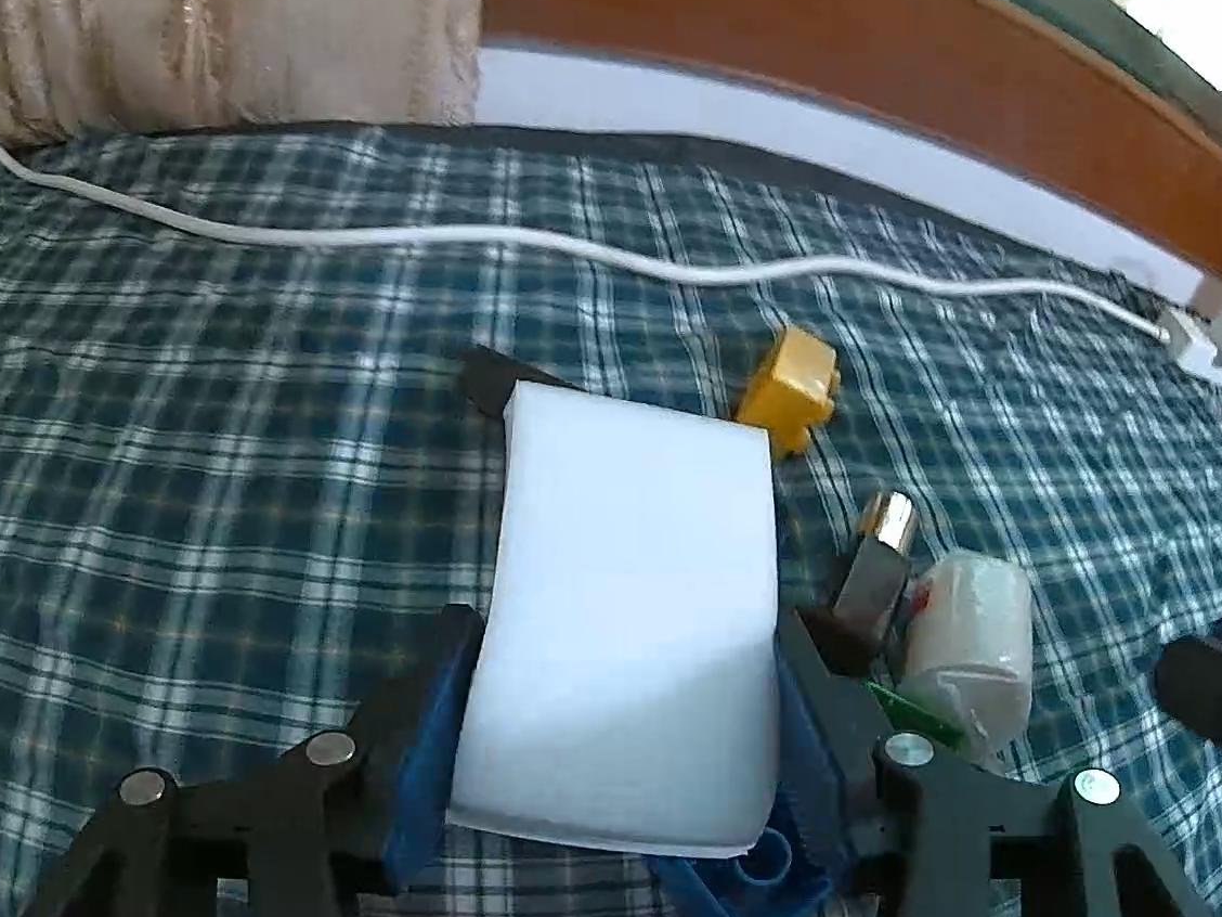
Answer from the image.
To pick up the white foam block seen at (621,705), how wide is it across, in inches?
The true width of the white foam block seen at (621,705) is 1.9 inches.

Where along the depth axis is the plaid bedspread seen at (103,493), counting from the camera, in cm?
From where the picture was taken, the plaid bedspread seen at (103,493) is about 15.5 centimetres away.

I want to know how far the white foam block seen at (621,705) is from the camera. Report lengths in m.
From the lens, the white foam block seen at (621,705) is about 0.098 metres away.

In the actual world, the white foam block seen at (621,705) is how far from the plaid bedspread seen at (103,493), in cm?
As the crow flies, the white foam block seen at (621,705) to the plaid bedspread seen at (103,493) is 16.5 centimetres.

